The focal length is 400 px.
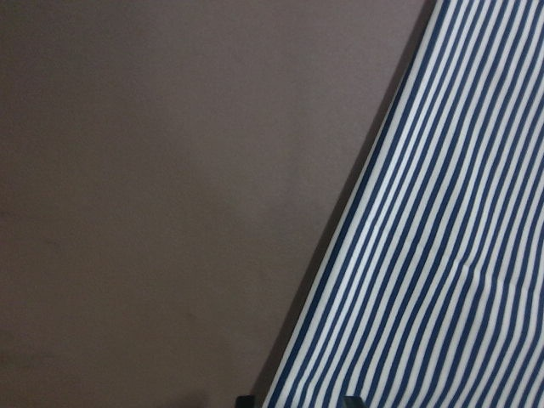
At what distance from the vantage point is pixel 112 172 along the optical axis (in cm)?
16.7

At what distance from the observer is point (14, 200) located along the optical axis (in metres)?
0.160

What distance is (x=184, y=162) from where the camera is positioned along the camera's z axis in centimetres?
17.2

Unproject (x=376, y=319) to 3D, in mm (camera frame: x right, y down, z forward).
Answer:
(49, 53, 185)

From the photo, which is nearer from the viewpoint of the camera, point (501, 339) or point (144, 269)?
point (144, 269)

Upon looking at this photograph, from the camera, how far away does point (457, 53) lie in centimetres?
19.3

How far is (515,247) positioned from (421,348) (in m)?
0.070

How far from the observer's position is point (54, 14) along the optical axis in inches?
6.38

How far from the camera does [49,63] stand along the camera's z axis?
16.2 centimetres

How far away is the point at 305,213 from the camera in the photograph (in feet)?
0.598

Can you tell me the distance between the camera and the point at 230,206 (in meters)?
0.176

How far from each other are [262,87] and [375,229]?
8.4 cm

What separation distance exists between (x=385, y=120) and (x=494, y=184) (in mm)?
65

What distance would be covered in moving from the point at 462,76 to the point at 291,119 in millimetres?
89

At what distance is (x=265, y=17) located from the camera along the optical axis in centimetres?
17.8

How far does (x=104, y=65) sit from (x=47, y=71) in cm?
2.3

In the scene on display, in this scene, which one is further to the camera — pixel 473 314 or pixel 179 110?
pixel 473 314

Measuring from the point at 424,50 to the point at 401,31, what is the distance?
0.015 meters

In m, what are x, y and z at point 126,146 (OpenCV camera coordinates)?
(-0.062, -0.025, 0.168)

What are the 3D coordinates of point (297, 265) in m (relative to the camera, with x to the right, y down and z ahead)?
(0.011, 0.027, 0.182)

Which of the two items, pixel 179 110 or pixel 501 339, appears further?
pixel 501 339
